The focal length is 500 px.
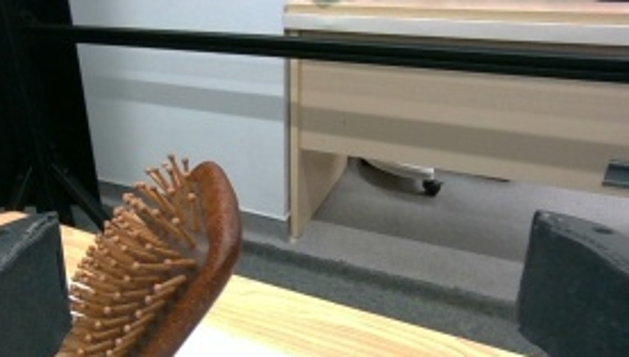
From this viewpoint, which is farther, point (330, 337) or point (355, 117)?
point (355, 117)

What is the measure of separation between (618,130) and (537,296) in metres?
1.310

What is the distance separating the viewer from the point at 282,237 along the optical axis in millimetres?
1655

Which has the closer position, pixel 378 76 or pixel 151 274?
pixel 151 274

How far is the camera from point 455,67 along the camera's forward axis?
3.146 ft

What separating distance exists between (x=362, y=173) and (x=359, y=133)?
0.651m

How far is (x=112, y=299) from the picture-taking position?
18.1 cm

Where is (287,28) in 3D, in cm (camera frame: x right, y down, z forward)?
(-7.5, -39.5, 132.0)

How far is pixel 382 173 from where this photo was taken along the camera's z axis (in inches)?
82.22

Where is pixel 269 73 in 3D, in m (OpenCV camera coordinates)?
(-0.133, -0.297, 1.416)

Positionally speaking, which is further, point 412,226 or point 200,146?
point 412,226

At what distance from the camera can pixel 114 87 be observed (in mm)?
1609

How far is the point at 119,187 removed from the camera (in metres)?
1.754

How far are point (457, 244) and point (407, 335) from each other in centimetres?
127.0

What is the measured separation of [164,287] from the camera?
6.77 inches

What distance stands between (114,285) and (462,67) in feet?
2.885

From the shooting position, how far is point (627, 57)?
2.872 feet

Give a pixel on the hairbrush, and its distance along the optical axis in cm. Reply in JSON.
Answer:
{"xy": [151, 301], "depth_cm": 17.4}
